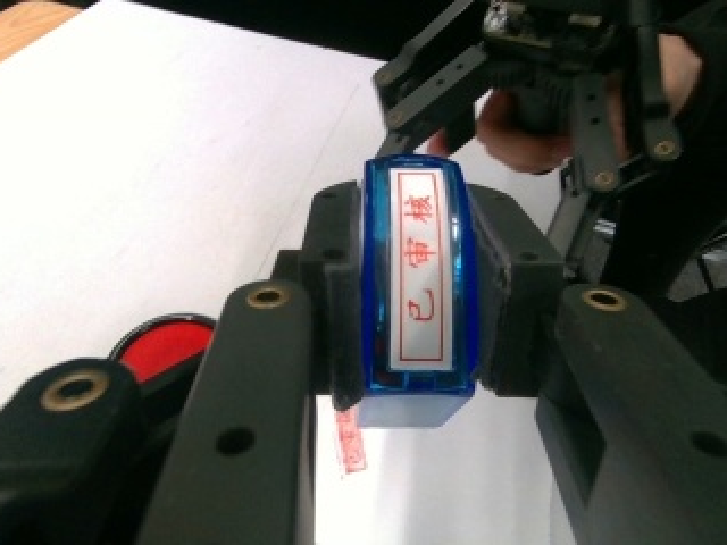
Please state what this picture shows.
The picture shows a dark gripper holding a blue stamp with a red-lettered label above a white surface, with a red ink pad nearby and another gripper device in the background.
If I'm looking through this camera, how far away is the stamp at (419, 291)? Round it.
9 centimetres
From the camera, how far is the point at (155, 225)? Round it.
33 centimetres
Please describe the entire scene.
In the foreground, a dark gripper clasps a blue stamp whose white label bears red Chinese characters. Beneath it is a white surface with a red stamped mark, and a round red pad with a dark rim lies to the left, partly hidden by the gripper. In the upper right, a person's hand is visible behind another dark mechanical gripper.
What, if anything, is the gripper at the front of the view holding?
The gripper is holding a blue stamp.
